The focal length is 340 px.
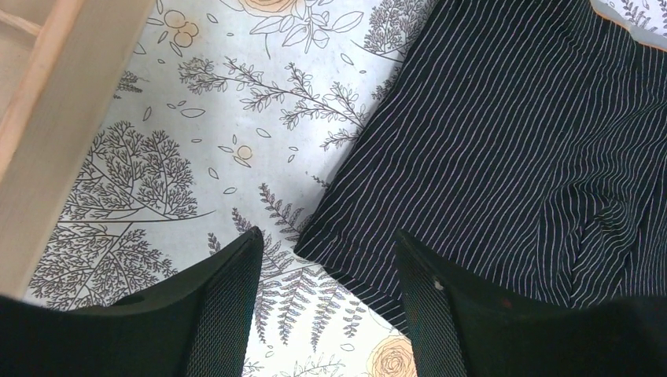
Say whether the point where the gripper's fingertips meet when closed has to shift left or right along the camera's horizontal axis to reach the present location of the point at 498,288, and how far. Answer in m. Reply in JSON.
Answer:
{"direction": "right", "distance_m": 0.043}

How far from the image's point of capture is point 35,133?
114 mm

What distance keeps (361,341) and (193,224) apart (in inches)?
4.72

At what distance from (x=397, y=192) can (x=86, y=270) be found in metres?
0.166

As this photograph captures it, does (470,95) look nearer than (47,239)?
No

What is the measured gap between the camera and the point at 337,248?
0.192 meters

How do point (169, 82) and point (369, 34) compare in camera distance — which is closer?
point (169, 82)

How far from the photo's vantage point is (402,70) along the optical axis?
0.194m

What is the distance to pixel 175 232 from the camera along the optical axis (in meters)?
0.172

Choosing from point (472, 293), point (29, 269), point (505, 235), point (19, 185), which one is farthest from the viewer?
point (505, 235)

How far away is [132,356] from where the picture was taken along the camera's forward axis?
2.16 inches

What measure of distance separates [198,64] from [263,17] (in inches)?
1.64

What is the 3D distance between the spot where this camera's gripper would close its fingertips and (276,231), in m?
0.047

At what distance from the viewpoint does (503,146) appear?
8.43 inches

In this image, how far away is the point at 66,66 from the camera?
0.115m

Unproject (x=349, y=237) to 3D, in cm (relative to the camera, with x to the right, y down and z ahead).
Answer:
(0.8, 2.6, 19.4)

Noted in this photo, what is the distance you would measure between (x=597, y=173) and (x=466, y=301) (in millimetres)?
231

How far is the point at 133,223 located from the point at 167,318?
0.405 feet

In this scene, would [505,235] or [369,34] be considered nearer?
[369,34]

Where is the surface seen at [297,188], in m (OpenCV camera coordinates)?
(-0.021, -0.002, 0.187)

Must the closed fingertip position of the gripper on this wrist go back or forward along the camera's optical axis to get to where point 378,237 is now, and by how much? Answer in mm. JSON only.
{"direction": "forward", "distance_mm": 51}

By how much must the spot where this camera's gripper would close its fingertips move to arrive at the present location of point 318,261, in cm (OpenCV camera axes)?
(-0.7, 2.0, 3.8)

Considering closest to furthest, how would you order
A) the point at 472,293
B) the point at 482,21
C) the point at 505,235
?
the point at 472,293, the point at 482,21, the point at 505,235

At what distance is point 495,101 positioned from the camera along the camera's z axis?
209mm

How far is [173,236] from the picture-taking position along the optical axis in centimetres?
17.2

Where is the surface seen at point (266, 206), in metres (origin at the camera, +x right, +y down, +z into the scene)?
(-0.037, 0.008, 0.183)
